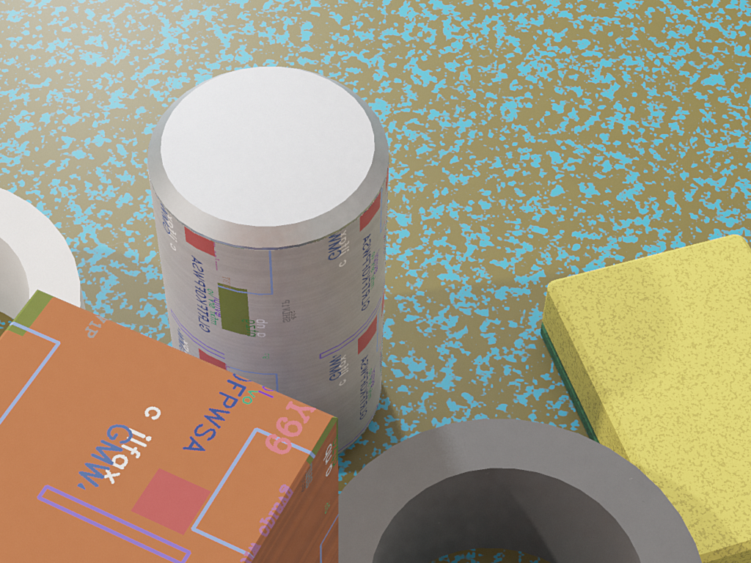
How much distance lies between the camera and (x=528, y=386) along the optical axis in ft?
1.827

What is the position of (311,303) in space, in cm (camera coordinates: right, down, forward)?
(-1.8, 0.6, 46.4)

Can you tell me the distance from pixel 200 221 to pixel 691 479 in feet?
0.561

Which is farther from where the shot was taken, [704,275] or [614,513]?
[704,275]

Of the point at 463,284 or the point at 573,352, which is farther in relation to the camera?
the point at 463,284

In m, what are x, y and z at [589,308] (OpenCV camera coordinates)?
(0.069, 0.009, 0.542)

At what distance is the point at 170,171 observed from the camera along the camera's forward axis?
1.478 feet

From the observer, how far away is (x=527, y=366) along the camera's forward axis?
22.12 inches

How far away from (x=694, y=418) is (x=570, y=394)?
5.0cm

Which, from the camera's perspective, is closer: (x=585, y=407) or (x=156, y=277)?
(x=585, y=407)

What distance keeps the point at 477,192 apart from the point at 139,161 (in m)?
0.124

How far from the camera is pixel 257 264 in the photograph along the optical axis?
0.446 meters

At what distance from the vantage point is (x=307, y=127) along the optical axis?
461mm

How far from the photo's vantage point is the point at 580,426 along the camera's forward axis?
0.548m

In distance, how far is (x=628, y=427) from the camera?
51.5 centimetres

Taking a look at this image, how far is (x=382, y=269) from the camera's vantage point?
488mm

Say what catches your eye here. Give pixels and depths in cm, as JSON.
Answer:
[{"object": "can", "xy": [277, 235], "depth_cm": 44.0}]

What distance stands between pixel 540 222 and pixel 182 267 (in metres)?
0.178
